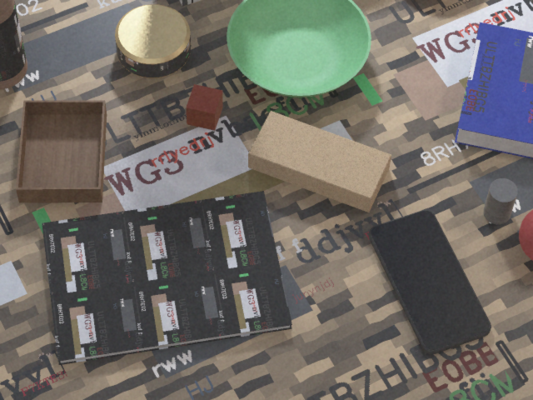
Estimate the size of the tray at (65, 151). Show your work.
Real span ~ 9.4 cm
Endpoints: (19, 151), (104, 151)
Span in the image = 104 - 19 = 85 px
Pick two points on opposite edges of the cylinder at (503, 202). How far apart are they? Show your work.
Real span ~ 2.9 cm
Endpoints: (486, 197), (513, 205)
Span in the image = sqrt((513 - 486)**2 + (205 - 197)**2) = 28 px
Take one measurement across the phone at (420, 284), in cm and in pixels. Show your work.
Real span ~ 7.6 cm
Endpoints: (397, 297), (460, 265)
Span in the image = sqrt((460 - 397)**2 + (297 - 265)**2) = 71 px
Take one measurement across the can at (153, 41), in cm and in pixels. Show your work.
Real span ~ 8.3 cm
Endpoints: (116, 41), (190, 41)
Span in the image = 190 - 116 = 74 px
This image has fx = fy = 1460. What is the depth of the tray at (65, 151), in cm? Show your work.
Distance from the camera = focal length * real span / span in the image = 1460 * 9.4 / 85 = 161.5 cm
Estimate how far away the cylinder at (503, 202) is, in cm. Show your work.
Distance from the camera = focal length * real span / span in the image = 1460 * 2.9 / 28 = 151.2 cm
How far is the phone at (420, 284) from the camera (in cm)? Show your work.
Distance from the camera = focal length * real span / span in the image = 1460 * 7.6 / 71 = 156.3 cm
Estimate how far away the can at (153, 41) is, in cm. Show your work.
Distance from the camera = focal length * real span / span in the image = 1460 * 8.3 / 74 = 163.8 cm
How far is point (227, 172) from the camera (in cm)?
158.8
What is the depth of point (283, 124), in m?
1.587
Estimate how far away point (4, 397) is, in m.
1.446
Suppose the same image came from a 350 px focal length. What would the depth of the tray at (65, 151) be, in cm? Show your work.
Distance from the camera = focal length * real span / span in the image = 350 * 9.4 / 85 = 38.7 cm
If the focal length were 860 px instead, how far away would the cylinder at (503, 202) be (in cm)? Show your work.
Distance from the camera = focal length * real span / span in the image = 860 * 2.9 / 28 = 89.1 cm
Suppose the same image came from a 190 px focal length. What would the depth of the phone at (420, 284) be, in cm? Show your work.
Distance from the camera = focal length * real span / span in the image = 190 * 7.6 / 71 = 20.3 cm
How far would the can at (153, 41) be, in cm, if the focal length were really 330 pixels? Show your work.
Distance from the camera = focal length * real span / span in the image = 330 * 8.3 / 74 = 37.0 cm
